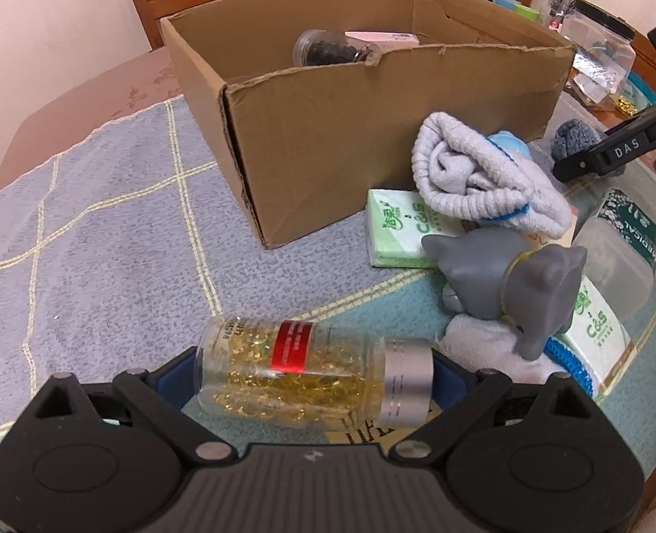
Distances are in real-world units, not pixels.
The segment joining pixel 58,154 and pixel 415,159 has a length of thirty-eight centimetres.
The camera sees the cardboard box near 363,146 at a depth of sixteen centimetres.
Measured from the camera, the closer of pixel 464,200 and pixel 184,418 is pixel 184,418.
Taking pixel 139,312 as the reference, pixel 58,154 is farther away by eleven centimetres.
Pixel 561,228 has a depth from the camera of thirteen centimetres.
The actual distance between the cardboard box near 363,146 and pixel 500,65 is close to ten centimetres.
